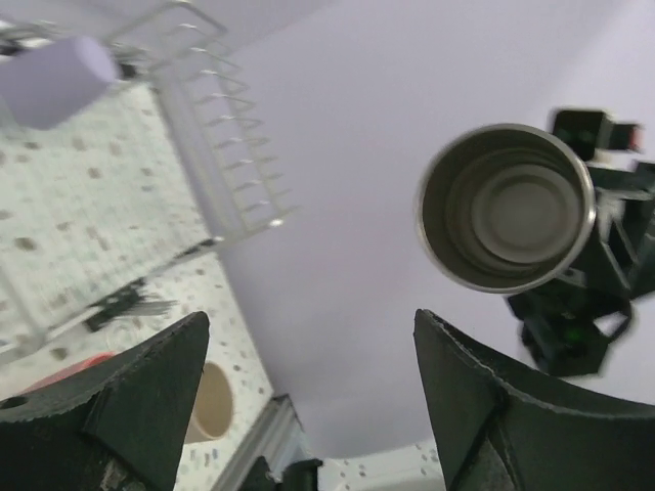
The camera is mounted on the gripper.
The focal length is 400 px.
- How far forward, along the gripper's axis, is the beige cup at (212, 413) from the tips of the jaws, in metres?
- About 0.091 m.
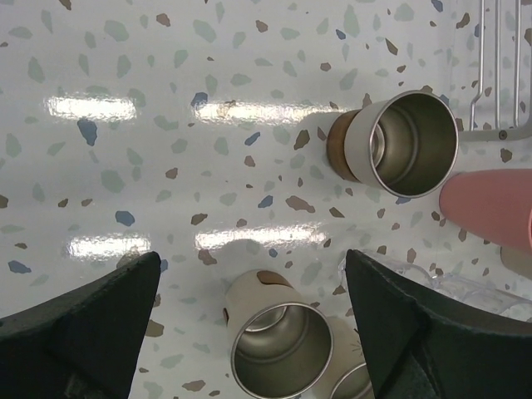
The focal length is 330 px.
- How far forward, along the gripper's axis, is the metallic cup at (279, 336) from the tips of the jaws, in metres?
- About 0.026 m.
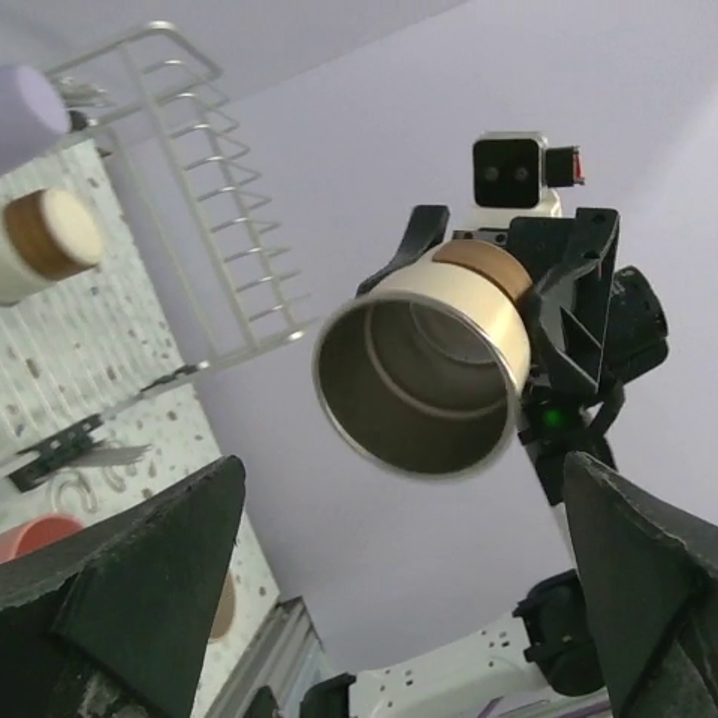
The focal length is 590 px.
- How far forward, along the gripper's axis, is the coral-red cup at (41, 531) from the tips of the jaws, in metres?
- About 0.084 m.
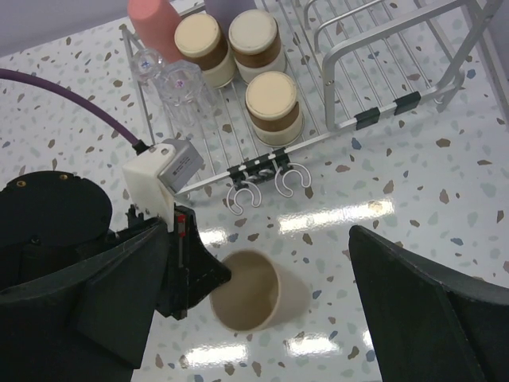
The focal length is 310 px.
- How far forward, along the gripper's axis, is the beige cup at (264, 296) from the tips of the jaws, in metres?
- About 0.082 m.
